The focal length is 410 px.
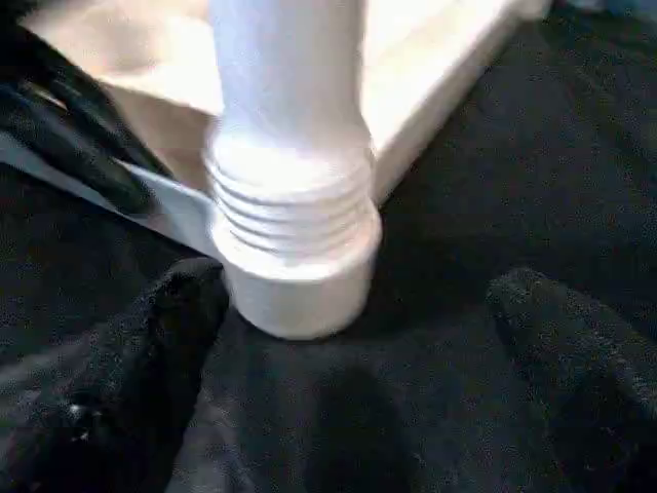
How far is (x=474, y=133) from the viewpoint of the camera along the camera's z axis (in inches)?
11.42

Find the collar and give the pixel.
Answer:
(293, 221)

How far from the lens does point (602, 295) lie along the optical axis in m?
0.19

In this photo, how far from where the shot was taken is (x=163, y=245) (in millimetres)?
192

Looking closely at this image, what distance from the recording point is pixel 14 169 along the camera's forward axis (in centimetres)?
22.8

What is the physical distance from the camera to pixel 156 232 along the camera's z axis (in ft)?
0.65

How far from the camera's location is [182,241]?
195 mm

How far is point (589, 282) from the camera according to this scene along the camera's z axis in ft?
0.63
